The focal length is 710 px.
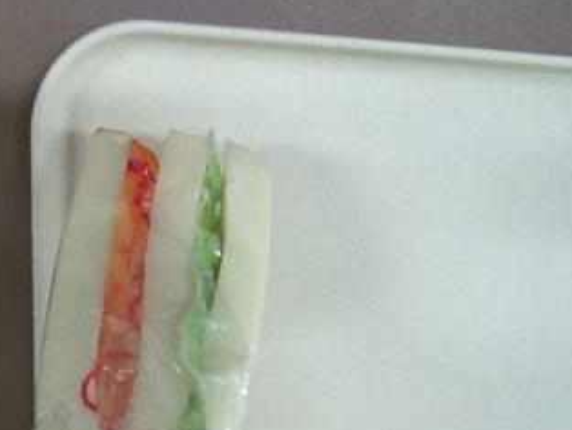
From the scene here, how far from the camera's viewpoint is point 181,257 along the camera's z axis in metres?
0.134

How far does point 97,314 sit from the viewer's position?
0.127 metres

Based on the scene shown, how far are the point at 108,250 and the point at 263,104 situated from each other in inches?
4.43

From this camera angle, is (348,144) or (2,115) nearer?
(2,115)

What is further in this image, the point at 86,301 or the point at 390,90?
the point at 390,90

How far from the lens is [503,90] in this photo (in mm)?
249

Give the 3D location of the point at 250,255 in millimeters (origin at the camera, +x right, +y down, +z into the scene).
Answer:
(-7, 8, 139)

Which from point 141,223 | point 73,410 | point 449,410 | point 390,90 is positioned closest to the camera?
point 73,410

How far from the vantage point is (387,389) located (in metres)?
0.265

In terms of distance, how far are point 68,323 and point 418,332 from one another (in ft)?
0.539

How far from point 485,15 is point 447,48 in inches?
0.64

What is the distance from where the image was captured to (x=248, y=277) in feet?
0.449

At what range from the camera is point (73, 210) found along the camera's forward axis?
0.141 m

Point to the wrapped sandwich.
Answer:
(157, 376)

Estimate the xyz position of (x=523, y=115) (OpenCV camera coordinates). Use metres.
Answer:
(0.080, -0.033, 0.252)

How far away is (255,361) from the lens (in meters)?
0.252

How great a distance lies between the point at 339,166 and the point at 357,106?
0.067ft

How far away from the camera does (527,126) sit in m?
0.253

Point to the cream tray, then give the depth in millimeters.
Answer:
[510, 394], 275 millimeters
